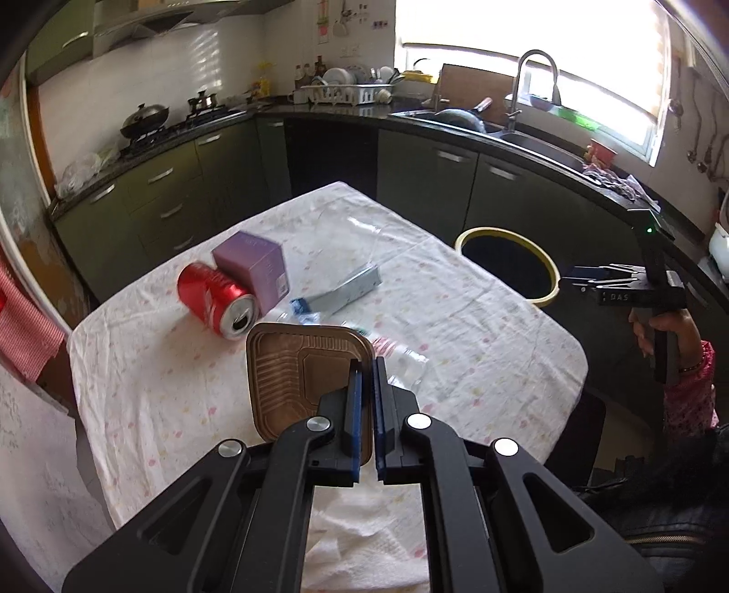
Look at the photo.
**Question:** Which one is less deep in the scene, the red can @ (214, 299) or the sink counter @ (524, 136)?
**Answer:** The red can.

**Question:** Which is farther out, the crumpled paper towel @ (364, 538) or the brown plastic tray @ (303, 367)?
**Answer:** The crumpled paper towel.

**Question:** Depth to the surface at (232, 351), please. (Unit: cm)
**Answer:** 30.0 cm.

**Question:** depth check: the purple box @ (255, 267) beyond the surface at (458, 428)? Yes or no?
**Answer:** Yes.

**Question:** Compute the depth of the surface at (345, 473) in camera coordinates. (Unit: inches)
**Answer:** 2.4 in.

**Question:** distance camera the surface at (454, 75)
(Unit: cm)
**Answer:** 98.4 cm.

